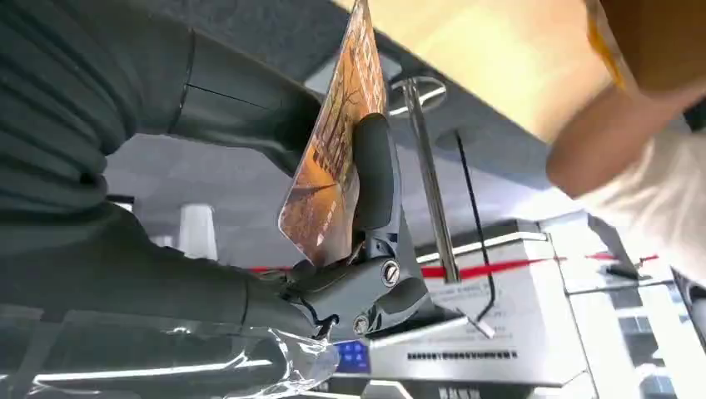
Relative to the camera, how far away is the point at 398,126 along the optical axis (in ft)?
6.791

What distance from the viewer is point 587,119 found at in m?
0.469

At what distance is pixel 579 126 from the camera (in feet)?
1.585

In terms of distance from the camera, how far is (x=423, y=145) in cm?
161.2

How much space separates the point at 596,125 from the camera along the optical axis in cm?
46.1
